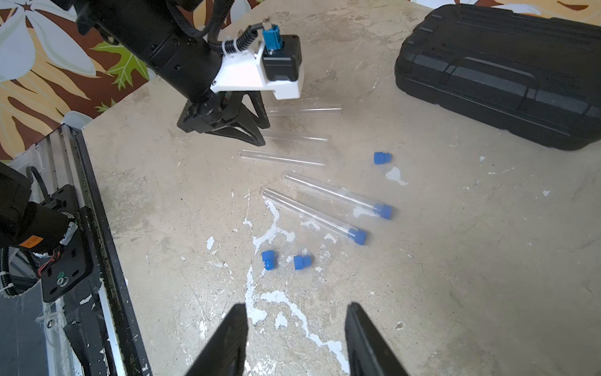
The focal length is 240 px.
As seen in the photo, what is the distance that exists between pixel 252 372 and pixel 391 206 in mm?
242

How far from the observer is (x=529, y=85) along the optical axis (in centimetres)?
28.1

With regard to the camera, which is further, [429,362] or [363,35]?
[363,35]

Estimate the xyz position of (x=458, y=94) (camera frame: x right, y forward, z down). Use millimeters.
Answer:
(213, 329, -118)

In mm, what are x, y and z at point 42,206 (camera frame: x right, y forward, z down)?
(-400, 365, 27)

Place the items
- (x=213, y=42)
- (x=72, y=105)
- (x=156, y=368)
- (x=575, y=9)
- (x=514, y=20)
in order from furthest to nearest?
1. (x=72, y=105)
2. (x=575, y=9)
3. (x=514, y=20)
4. (x=156, y=368)
5. (x=213, y=42)

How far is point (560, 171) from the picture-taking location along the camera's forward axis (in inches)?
11.72

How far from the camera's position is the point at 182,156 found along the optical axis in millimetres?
436

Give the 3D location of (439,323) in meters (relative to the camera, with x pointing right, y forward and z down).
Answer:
(0.142, 0.256, 0.128)

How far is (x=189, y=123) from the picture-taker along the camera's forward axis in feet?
0.840

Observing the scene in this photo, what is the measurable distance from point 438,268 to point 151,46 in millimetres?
358

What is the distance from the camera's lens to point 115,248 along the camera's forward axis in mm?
377

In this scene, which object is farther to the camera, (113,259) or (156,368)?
(113,259)

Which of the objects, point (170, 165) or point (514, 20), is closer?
point (514, 20)

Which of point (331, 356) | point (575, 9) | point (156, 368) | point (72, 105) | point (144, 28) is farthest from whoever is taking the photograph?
point (72, 105)

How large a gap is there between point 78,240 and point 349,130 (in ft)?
1.526

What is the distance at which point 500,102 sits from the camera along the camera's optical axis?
0.994ft

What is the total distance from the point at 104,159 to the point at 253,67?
1.436 ft

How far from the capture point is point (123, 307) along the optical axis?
33.5 centimetres

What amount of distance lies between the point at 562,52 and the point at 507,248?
0.227 m

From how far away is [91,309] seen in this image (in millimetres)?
338

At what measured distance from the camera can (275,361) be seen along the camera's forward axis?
0.270 m

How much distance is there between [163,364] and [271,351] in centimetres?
13.4
